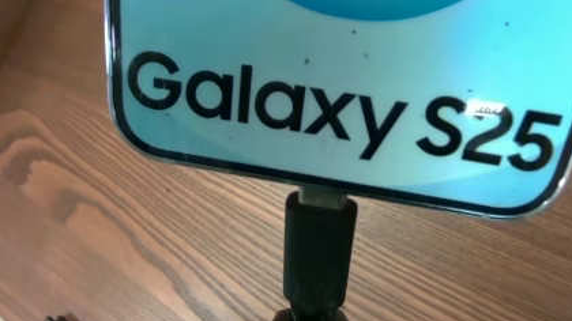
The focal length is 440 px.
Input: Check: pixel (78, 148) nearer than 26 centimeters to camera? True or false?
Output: False.
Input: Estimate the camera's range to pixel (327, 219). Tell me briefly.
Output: That's 7.5 centimeters.
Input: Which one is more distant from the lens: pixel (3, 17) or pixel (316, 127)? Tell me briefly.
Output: Pixel (3, 17).
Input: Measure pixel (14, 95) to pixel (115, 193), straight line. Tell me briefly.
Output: Somewhere around 31.0 centimeters.
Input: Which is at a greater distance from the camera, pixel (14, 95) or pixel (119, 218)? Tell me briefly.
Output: Pixel (14, 95), by depth.
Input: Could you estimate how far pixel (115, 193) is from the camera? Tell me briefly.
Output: About 52.0 centimeters from the camera.
